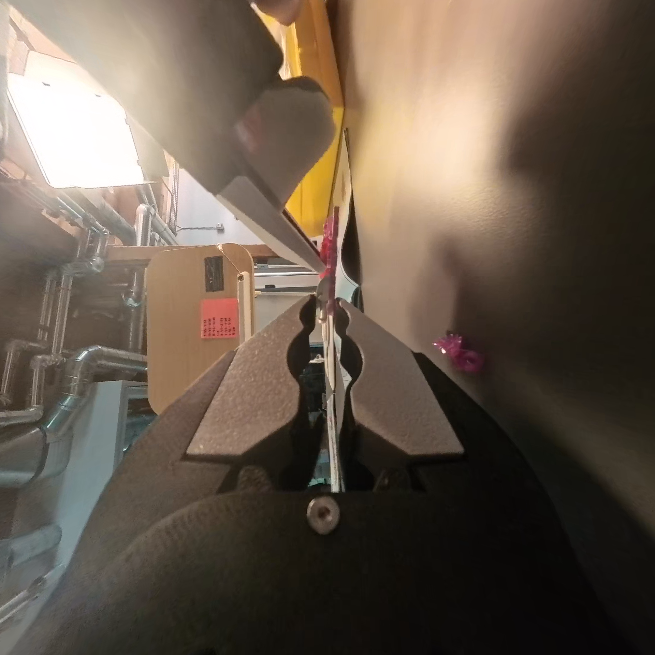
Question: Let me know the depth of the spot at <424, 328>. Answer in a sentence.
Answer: The spot at <424, 328> lies at roughly 5.7 inches from the camera.

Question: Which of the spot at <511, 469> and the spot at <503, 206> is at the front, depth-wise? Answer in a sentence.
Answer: Of the spot at <511, 469> and the spot at <503, 206>, the one in front from the camera's view is the spot at <511, 469>.

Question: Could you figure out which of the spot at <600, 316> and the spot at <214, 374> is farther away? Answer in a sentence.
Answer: As for the spot at <600, 316> and the spot at <214, 374>, the farther away is the spot at <214, 374>.

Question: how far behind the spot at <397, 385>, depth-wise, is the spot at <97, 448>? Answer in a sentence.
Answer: The distance from the camera to the spot at <97, 448> minus the distance to the spot at <397, 385> comes out to 94.4 inches.

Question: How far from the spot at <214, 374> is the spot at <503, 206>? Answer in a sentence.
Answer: The 3D distance between the spot at <503, 206> and the spot at <214, 374> comes to 4.2 inches.

